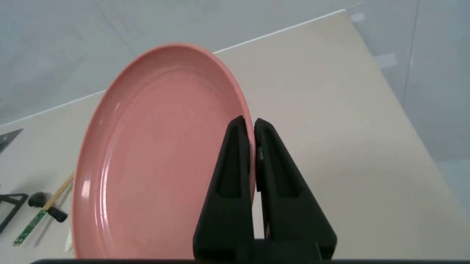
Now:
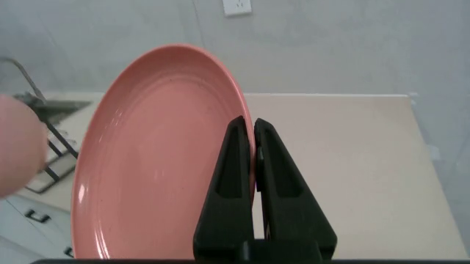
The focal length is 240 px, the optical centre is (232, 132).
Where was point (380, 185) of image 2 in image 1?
[337, 118]
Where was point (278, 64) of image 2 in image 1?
[201, 18]
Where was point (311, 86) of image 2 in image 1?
[245, 32]
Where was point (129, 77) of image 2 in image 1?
moved
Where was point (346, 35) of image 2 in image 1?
out of view
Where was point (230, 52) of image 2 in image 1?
[143, 22]
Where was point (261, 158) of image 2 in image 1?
on the gripper
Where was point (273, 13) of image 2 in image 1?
out of view
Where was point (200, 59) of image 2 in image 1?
moved
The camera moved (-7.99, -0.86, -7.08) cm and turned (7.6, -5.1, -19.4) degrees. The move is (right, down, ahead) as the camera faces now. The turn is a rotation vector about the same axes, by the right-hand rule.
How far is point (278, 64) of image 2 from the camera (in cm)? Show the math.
Match in image 1: (201, 18)
Lens distortion: small
Corrected for the turn = (201, 18) rotated by (-7.6, 5.1, 19.4) degrees = (255, 54)
Disparity in x = 255 - 278 = -23 px
Pixels from centre = 255 - 232 = 23 px
Depth = (focal length × move right - pixels from centre × move ahead) / disparity = (240 × (-7.99) - 23 × (-7.08)) / (-23) = (-1917.6 - (-162.84)) / (-23) = -1754.76 / (-23) = 76.3 cm
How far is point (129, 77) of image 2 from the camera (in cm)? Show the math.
Match in image 1: it moved, so can't triangulate
Depth ≈ 16.9 cm
